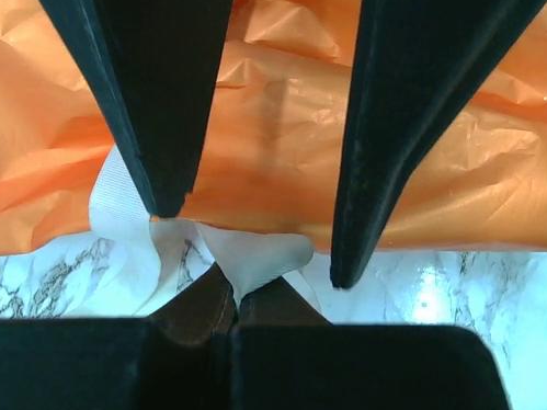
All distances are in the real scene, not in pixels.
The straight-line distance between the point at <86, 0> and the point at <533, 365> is 0.268 metres.
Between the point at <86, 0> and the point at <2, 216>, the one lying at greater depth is the point at <2, 216>.
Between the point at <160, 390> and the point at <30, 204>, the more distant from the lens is the point at <30, 204>.
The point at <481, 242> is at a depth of 0.165 metres.
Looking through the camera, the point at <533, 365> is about 0.236 metres away.
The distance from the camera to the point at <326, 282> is 0.249 metres.
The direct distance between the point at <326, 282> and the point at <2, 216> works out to 0.168 metres.
